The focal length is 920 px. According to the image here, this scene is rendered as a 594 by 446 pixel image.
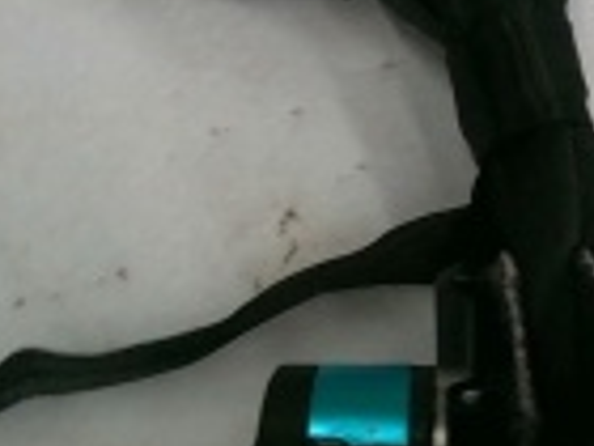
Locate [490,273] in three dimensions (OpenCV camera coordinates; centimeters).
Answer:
(2.1, 0.5, 9.6)

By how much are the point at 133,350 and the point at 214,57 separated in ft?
0.14

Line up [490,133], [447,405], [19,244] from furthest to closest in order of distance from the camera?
1. [19,244]
2. [490,133]
3. [447,405]

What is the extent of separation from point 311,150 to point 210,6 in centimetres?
2.6

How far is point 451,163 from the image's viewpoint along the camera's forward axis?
0.417 ft

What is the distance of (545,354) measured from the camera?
94 millimetres

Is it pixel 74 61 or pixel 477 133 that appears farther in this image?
pixel 74 61

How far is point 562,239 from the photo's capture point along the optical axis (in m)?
0.10

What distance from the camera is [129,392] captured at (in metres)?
0.12

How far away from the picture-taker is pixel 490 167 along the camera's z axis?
0.10m

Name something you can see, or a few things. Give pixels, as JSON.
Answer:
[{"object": "bow tie", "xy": [515, 23]}]

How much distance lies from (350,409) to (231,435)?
0.04 m

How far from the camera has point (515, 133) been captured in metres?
0.10

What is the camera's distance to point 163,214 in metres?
0.12

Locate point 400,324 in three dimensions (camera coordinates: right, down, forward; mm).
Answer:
(12, 12, 104)

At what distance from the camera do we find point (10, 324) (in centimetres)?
11.9

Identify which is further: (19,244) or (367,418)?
(19,244)

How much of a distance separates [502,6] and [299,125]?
3.8cm
